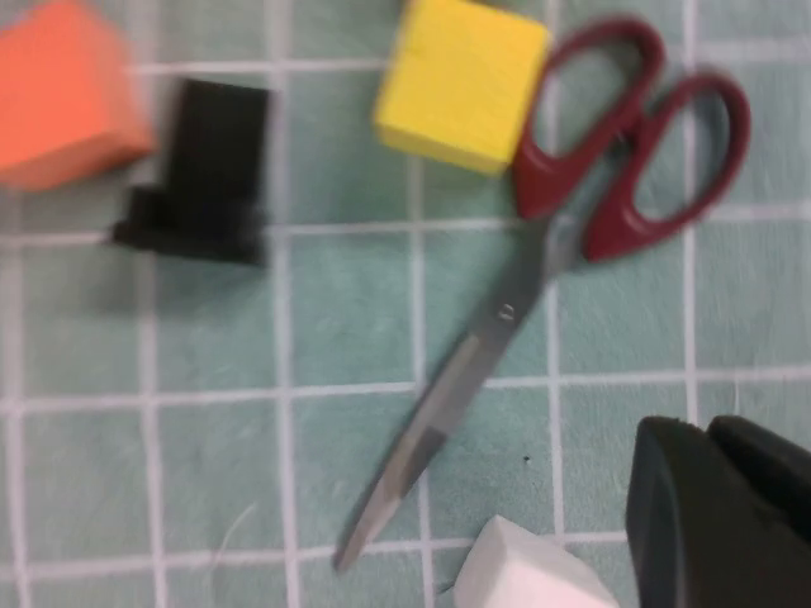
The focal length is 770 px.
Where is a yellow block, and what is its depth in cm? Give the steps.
Pixel: (454, 100)
Edges: (394, 62), (528, 104)
Size in the image = √((528 − 394)² + (104 − 62)²) = 140 px
True size ≈ 3.5 cm
Depth = focal length × true size ÷ size in the image = 770 × 3.5 ÷ 140 = 19.2 cm
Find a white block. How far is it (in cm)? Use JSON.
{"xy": [513, 569], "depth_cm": 19.9}
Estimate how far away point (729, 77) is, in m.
0.224
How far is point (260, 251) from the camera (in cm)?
22.0
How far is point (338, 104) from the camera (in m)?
0.229
